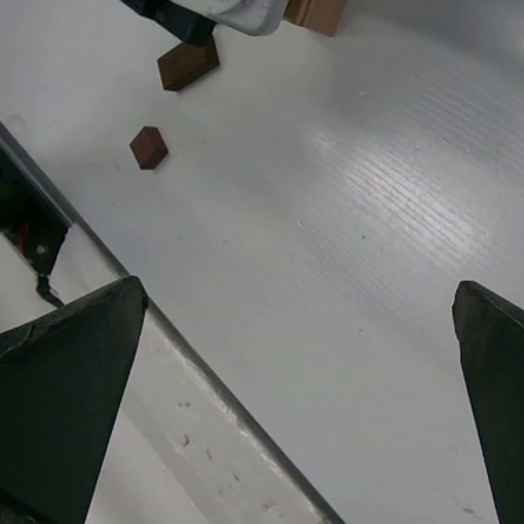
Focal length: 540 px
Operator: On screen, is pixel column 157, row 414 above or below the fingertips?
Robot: below
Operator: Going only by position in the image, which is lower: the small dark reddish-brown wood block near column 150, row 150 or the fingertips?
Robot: the fingertips
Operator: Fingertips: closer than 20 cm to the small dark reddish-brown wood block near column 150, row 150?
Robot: no
